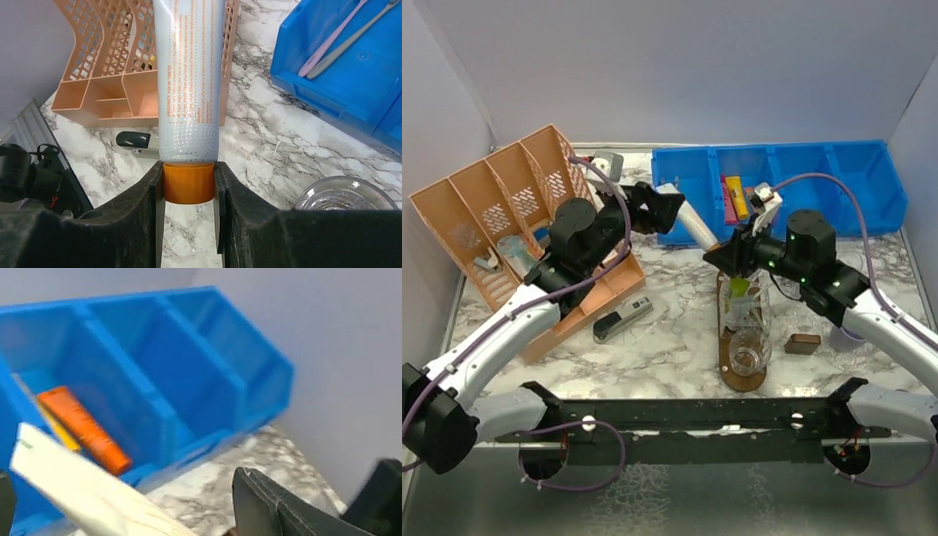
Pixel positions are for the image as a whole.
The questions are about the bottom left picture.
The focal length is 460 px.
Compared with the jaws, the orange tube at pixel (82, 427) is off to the left.
